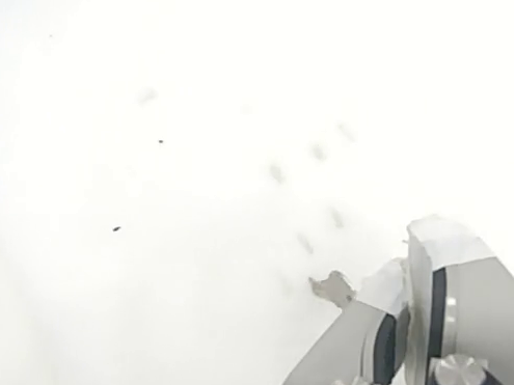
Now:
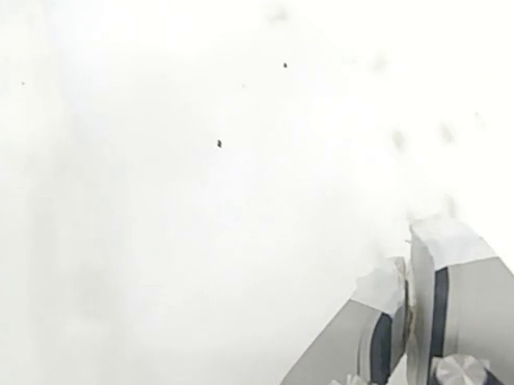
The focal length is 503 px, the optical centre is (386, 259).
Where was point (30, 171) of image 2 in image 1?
[109, 323]
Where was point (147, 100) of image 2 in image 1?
[216, 241]
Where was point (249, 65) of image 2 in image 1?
[312, 196]
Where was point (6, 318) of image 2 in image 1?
out of view
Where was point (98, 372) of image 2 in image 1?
out of view
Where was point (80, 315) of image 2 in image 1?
out of view
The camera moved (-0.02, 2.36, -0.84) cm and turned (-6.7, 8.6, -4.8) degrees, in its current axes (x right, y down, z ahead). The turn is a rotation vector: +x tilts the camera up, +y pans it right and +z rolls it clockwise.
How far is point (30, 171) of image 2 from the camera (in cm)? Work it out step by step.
In image 1: (109, 323)
Lens distortion: too large to triangulate
Depth by eye: about 16.2 cm
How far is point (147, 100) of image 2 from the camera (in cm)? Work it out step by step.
In image 1: (216, 241)
Lens distortion: too large to triangulate
Depth by eye: about 17.1 cm
